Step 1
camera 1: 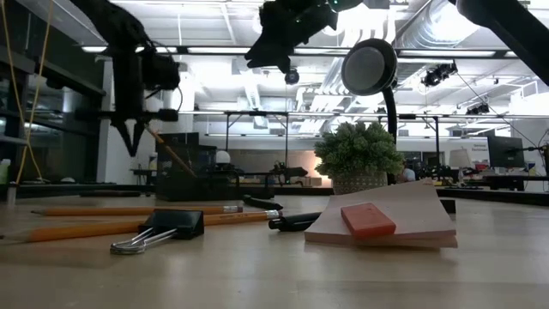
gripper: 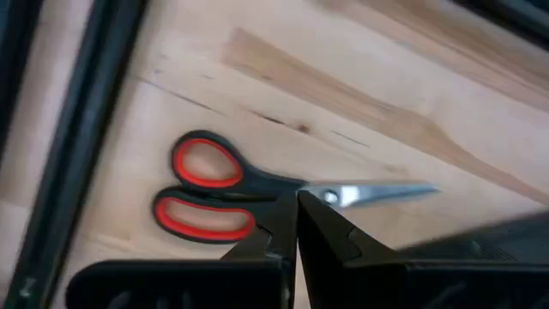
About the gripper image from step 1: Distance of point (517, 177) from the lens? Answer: 20.2 cm
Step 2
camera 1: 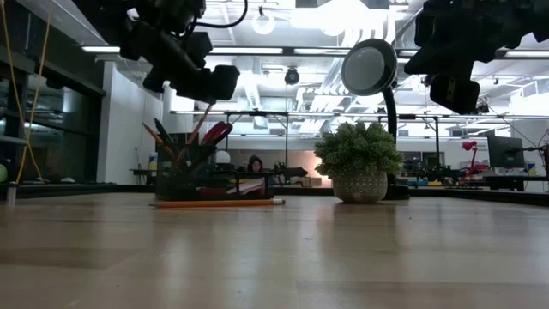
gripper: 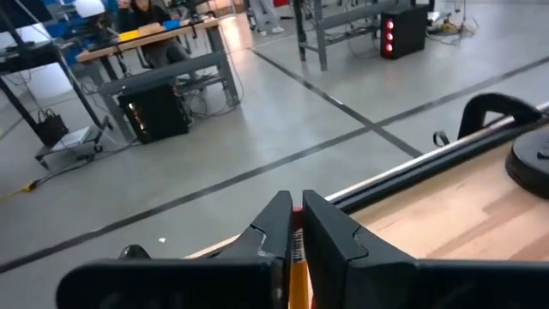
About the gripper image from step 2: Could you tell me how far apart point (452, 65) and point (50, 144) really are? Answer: 396.6 cm
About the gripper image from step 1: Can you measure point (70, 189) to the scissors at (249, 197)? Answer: 10.7 cm
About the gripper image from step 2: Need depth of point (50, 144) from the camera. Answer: 257.8 cm
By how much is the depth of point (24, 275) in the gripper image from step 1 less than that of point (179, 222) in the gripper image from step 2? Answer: 146.5 cm
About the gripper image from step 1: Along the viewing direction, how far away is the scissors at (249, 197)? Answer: 18.3 cm
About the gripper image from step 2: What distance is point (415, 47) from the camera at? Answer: 312.5 cm
